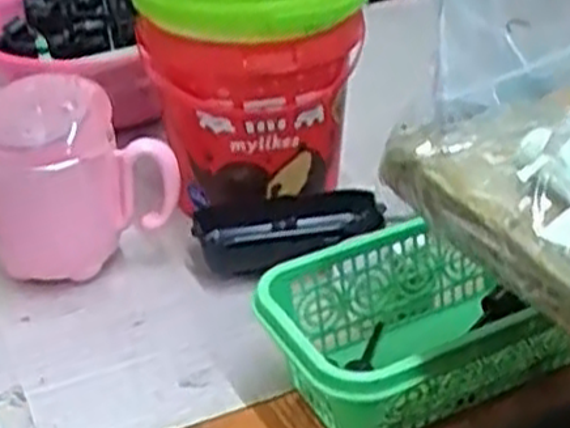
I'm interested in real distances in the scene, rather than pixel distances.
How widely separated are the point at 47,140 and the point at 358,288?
0.176m

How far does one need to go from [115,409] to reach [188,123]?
0.573ft

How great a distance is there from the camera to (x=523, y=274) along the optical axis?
30.6cm

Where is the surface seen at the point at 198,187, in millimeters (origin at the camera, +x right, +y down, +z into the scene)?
(-52, -16, 544)

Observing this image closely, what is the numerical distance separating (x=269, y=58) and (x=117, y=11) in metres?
0.209

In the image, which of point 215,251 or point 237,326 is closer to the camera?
point 237,326

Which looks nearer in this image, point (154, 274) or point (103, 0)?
point (154, 274)

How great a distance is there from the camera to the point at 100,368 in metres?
0.460

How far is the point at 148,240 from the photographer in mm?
532

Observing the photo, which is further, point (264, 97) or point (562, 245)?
point (264, 97)

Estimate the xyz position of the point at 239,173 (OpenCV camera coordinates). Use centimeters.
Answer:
(-2.7, -2.4, 54.1)

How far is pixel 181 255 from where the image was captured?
53.6 centimetres

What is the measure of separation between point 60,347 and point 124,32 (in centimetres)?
26.6

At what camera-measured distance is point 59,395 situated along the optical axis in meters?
0.442

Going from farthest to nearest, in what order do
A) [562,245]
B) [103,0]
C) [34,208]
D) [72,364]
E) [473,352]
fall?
[103,0] → [34,208] → [72,364] → [473,352] → [562,245]

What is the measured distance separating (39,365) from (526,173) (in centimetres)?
26.4

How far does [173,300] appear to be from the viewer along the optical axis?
1.684 ft

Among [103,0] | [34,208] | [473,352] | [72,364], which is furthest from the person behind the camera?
[103,0]

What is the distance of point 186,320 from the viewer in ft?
1.624

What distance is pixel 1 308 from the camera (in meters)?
0.500

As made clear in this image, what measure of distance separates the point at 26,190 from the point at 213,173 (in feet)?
0.357

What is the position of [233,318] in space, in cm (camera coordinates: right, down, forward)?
(-2.8, 5.7, 49.3)

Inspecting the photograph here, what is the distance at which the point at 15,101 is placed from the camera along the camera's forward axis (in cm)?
50.1
